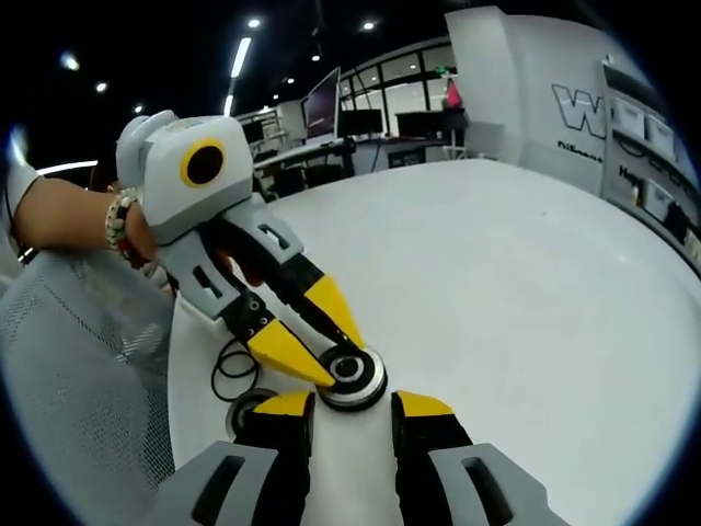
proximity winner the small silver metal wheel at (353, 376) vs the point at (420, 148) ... small silver metal wheel at (353, 376)
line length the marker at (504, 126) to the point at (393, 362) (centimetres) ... can't see any marker
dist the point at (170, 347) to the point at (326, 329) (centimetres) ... 17.7
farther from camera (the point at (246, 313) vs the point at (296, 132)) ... point at (296, 132)
